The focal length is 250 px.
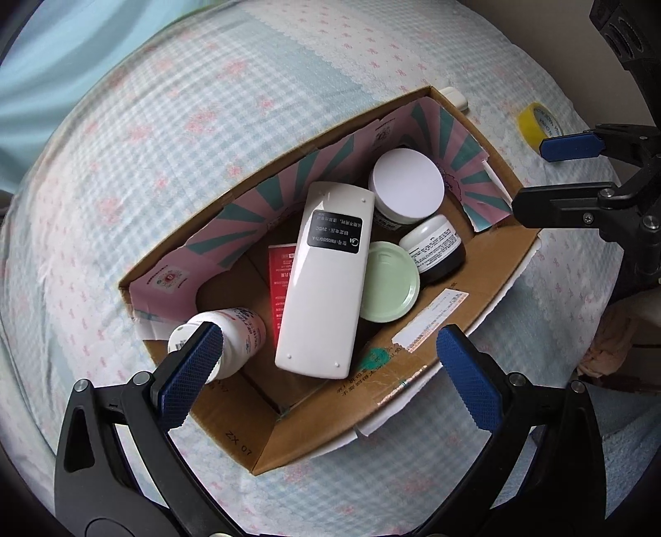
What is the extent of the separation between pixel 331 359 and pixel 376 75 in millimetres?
359

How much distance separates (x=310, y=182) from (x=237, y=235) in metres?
0.076

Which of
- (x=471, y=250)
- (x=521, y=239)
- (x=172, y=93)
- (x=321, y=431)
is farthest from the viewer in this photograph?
(x=172, y=93)

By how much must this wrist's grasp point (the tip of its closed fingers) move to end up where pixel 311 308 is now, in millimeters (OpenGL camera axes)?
(-13, -6, -52)

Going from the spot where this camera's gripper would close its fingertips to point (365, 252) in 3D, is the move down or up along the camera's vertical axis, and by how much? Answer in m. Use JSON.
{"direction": "up", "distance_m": 0.035}

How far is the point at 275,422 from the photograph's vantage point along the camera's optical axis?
0.629ft

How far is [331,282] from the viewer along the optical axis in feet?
0.613

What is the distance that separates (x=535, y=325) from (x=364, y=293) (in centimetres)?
25.5

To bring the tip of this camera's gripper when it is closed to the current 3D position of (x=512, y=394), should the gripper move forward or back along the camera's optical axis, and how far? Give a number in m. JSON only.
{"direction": "back", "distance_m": 0.075}

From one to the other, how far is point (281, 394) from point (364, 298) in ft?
0.421

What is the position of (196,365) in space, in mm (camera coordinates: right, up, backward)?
(-54, -45, -84)

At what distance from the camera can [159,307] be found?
168mm

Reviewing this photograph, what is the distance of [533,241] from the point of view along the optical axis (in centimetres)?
16.6

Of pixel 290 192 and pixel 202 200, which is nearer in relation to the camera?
pixel 290 192

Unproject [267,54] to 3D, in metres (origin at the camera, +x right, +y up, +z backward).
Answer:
(-0.096, 0.303, -0.292)

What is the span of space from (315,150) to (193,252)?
118 mm

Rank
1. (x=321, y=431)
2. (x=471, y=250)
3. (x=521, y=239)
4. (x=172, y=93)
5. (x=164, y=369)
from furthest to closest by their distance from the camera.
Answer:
(x=172, y=93)
(x=471, y=250)
(x=521, y=239)
(x=321, y=431)
(x=164, y=369)

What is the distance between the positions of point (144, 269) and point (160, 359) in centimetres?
6.6

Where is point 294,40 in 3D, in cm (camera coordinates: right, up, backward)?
(-5.8, 34.2, -30.0)

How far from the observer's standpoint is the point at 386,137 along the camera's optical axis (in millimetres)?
224

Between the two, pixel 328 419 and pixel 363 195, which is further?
pixel 363 195

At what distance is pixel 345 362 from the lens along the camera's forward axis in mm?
175

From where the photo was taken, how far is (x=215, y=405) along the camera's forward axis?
0.496ft

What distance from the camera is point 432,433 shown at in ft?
0.716

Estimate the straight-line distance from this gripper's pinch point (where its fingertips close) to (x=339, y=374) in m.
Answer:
0.069

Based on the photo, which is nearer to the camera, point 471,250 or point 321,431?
point 321,431

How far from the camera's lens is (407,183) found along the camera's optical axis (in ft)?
0.684
